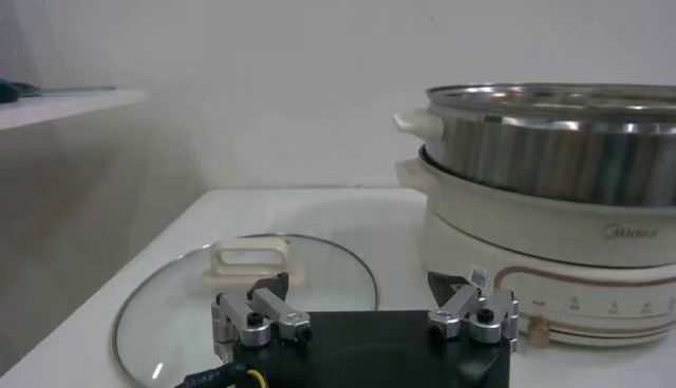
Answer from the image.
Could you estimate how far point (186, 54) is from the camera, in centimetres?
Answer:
65.5 centimetres or so.
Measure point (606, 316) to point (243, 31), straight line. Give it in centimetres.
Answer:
67.1 centimetres or so.
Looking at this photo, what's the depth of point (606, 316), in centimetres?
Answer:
Roughly 28.9 centimetres.
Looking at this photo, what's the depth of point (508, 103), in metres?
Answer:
About 0.278 metres from the camera.
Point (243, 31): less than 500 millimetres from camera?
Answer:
nope
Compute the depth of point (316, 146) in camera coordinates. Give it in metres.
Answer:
I'd say 0.715 metres.
